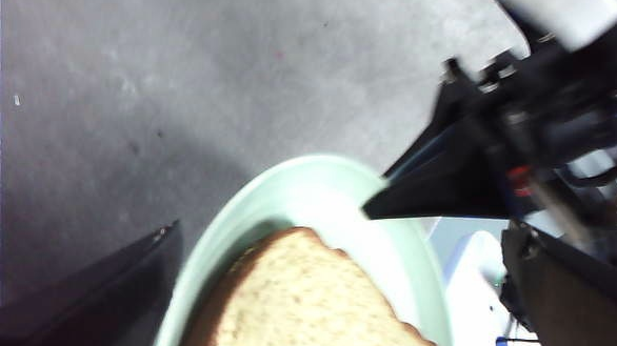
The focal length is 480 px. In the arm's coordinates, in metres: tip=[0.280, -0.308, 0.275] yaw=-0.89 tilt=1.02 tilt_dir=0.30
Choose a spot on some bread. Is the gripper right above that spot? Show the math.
Bread: pixel (296, 319)
Spot straight below the gripper: (271, 279)
Error right in the image ≈ 0.009 m
Error up in the image ≈ -0.013 m
Image right, in the arm's axes = (cos(yaw), sin(yaw)) = (cos(-0.89), sin(-0.89)) = (0.629, -0.777)
Image up, in the arm's axes = (-sin(yaw), cos(yaw)) = (0.777, 0.629)
Move = error right × image right + error up × image up = 0.009 × (0.629, -0.777) + (-0.013) × (0.777, 0.629) = (-0.004, -0.015) m
New position = tip + move = (0.280, -0.308) + (-0.004, -0.015) = (0.276, -0.323) m
Distance to move = √((-0.004)² + (-0.015)²) = 0.016 m
Lined up (within 0.02 m)? 0.016 < 0.02, so yes
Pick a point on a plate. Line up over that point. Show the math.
Plate: pixel (319, 192)
Spot straight below the gripper: (271, 279)
Error right in the image ≈ 0.031 m
Error up in the image ≈ 0.051 m
Image right, in the arm's axes = (cos(yaw), sin(yaw)) = (cos(-0.89), sin(-0.89)) = (0.629, -0.777)
Image up, in the arm's axes = (-sin(yaw), cos(yaw)) = (0.777, 0.629)
Move = error right × image right + error up × image up = 0.031 × (0.629, -0.777) + 0.051 × (0.777, 0.629) = (0.059, 0.008) m
New position = tip + move = (0.280, -0.308) + (0.059, 0.008) = (0.339, -0.300) m
Distance to move = √(0.059² + 0.008²) = 0.060 m
Lined up to begin with (within 0.02 m)? 0.060 ≥ 0.02, so no
